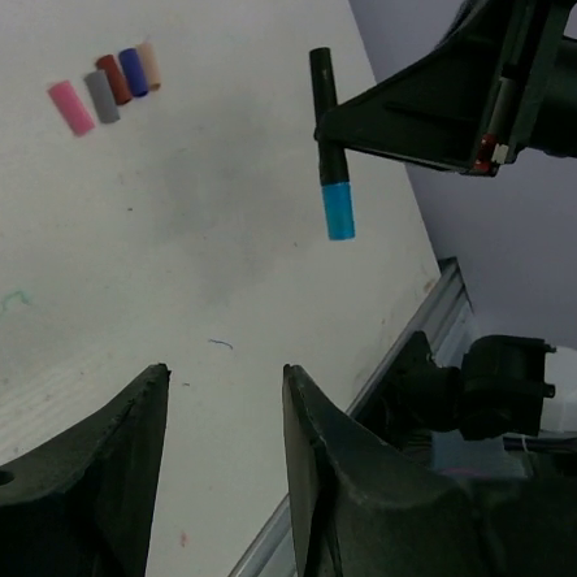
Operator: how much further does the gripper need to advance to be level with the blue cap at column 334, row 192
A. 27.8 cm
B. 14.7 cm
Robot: B.
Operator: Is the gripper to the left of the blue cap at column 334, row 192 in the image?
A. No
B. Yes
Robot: B.
